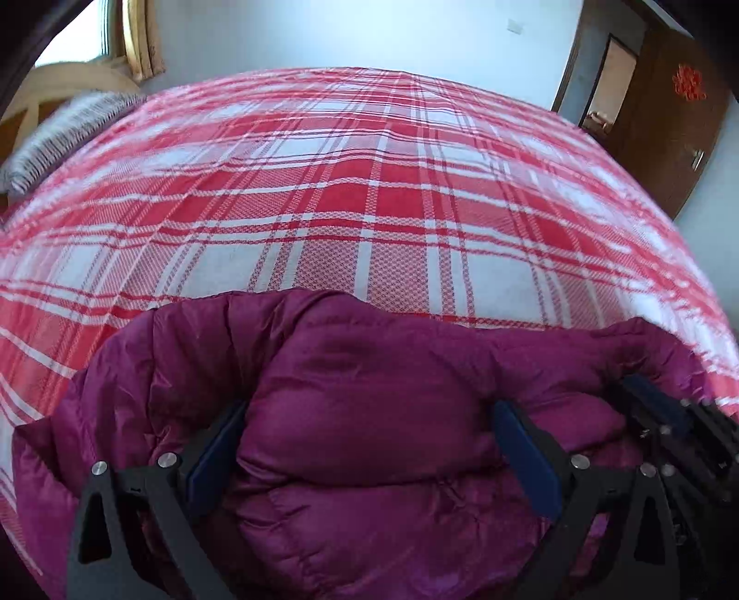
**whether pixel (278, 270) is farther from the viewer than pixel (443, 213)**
nope

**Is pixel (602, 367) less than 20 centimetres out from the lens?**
yep

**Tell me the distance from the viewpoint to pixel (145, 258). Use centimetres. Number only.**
13.6

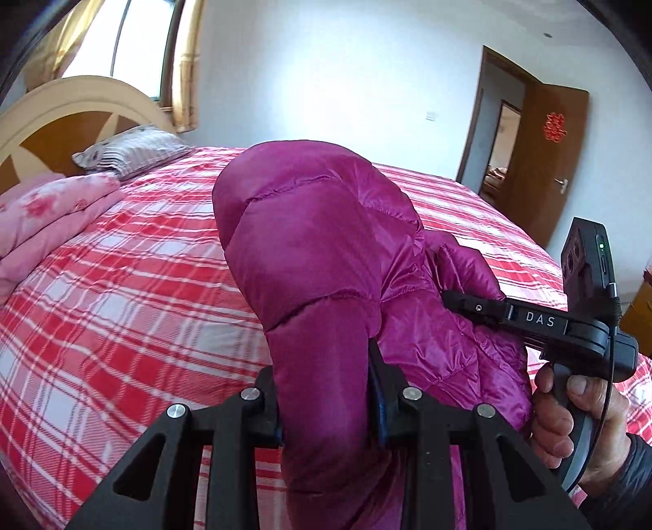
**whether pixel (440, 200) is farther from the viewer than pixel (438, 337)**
yep

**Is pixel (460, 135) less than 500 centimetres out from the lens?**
yep

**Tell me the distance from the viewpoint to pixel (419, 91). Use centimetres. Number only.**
162.3

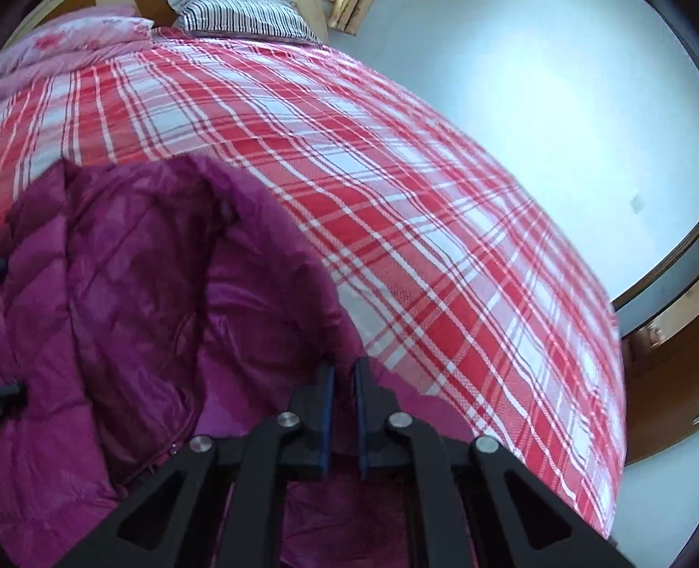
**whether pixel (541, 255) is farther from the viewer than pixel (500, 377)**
yep

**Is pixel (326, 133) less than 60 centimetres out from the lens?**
yep

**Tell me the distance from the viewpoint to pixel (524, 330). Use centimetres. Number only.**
28.4

